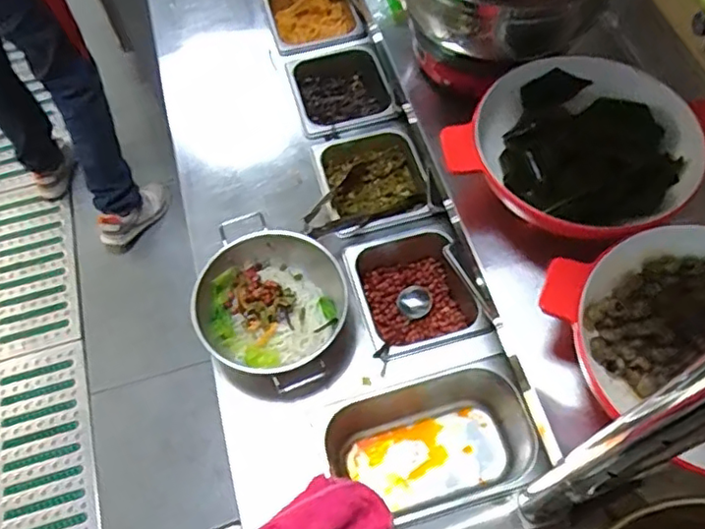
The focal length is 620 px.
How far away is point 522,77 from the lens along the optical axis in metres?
0.647

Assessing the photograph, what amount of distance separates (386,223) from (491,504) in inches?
15.26

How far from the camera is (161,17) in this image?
1.089 m

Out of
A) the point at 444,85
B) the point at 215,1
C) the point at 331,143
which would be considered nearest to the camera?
the point at 444,85

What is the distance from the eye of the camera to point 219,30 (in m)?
1.118

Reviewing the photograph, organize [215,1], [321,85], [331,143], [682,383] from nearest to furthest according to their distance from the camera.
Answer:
[682,383], [331,143], [321,85], [215,1]

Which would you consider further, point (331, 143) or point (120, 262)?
point (120, 262)

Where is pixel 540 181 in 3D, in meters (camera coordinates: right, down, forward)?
(0.183, -0.081, 0.600)

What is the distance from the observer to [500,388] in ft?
2.560

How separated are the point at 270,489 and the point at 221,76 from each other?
0.823 metres

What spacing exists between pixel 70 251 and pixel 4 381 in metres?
0.390

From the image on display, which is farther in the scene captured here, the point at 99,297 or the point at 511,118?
the point at 99,297

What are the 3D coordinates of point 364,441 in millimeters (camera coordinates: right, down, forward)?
(15, 230, 797)

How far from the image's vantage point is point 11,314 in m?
1.671

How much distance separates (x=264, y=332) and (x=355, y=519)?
24.1cm

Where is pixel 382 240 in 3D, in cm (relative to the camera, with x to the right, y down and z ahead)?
(4.3, -3.4, 86.2)

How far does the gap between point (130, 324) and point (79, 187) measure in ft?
1.611

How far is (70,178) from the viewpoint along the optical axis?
1.796 m

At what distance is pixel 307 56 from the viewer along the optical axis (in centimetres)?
102.8

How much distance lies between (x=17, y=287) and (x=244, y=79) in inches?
37.08

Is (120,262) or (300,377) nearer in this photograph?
(300,377)

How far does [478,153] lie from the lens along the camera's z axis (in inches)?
22.56

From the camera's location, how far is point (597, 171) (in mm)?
581
